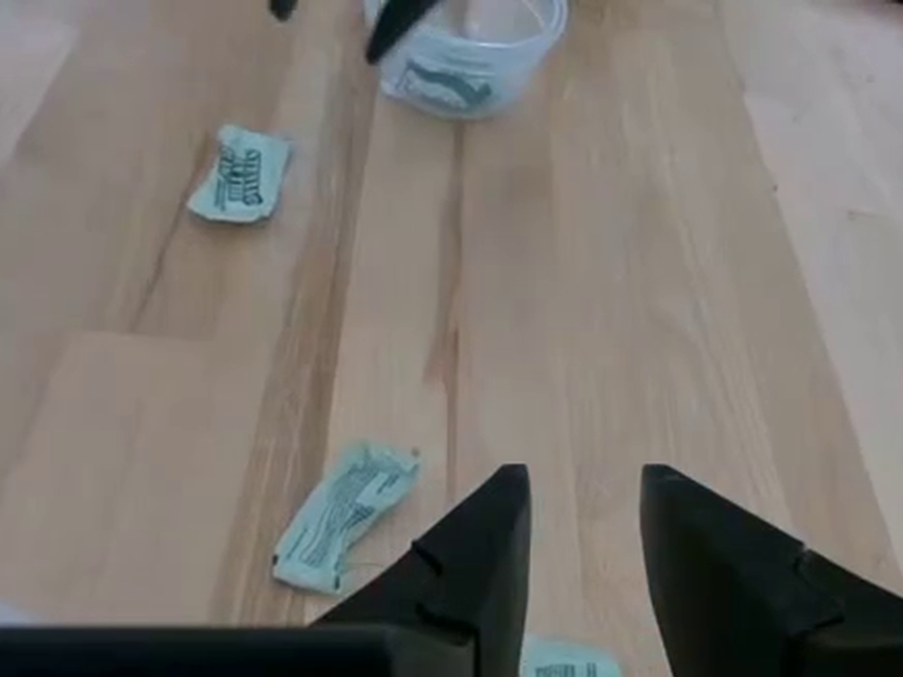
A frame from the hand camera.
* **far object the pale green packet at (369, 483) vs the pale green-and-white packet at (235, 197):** The pale green-and-white packet.
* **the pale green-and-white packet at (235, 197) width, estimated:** 0.031 meters.
